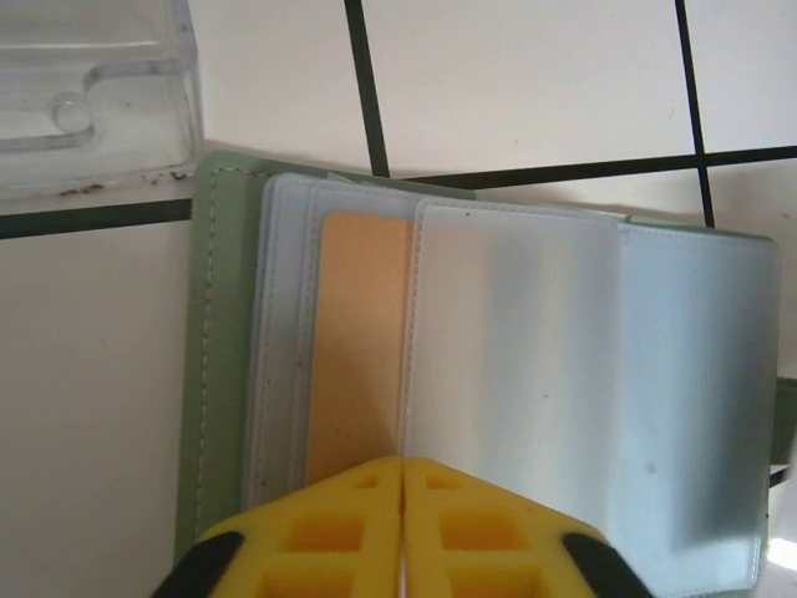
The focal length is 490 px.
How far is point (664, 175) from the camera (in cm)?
13.6
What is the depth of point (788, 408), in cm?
14.8
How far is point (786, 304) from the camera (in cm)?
15.5
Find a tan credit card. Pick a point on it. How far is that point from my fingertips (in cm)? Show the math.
Where the fingertips would meet: pixel (403, 481), depth ≈ 9.4 cm
Tan credit card: pixel (361, 349), depth ≈ 9.2 cm
Ahead = object depth - fingertip depth = 9.2 - 9.4 = -0.2 cm
Right of the fingertips ≈ -0.8 cm
Down from the fingertips ≈ -2.5 cm
Straight-line distance = √(ahead² + right² + down²) = √((-0.2)² + (-0.8)² + (-2.5)²) = 2.6 cm
